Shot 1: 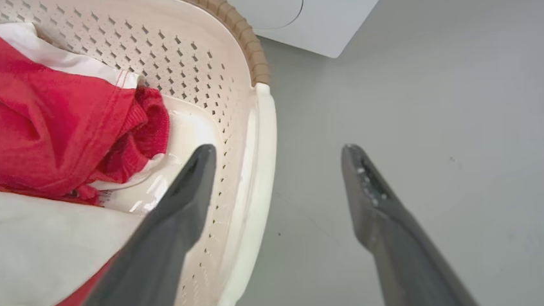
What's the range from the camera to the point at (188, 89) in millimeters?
297 mm.

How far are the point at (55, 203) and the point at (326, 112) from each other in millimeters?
268 mm.

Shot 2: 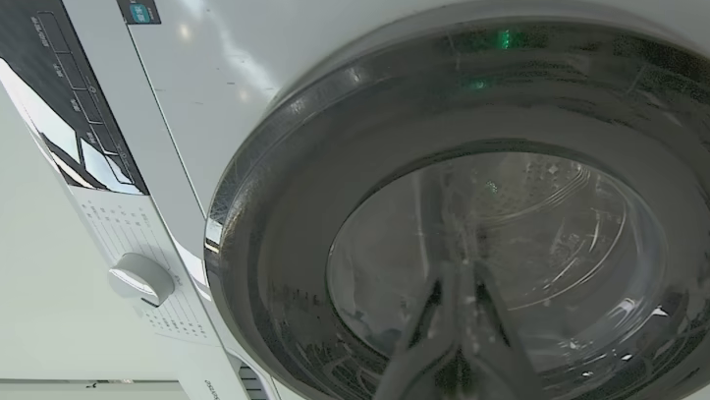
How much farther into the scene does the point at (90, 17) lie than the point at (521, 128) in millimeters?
102 mm.

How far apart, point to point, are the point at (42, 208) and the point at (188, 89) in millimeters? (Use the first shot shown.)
150 mm.

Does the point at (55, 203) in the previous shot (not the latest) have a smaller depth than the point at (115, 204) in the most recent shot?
Yes.

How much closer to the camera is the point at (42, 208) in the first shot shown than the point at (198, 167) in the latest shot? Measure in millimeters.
198 mm.

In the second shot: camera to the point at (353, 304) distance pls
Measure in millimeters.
452 mm.

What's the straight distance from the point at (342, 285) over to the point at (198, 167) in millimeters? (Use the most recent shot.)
152 mm.

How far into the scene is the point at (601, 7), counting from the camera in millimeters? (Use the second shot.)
288 mm.

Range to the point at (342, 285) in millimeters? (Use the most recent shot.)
434 mm.

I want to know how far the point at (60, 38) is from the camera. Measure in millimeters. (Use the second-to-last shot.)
264 mm.

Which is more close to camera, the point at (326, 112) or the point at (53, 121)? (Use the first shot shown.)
The point at (53, 121).

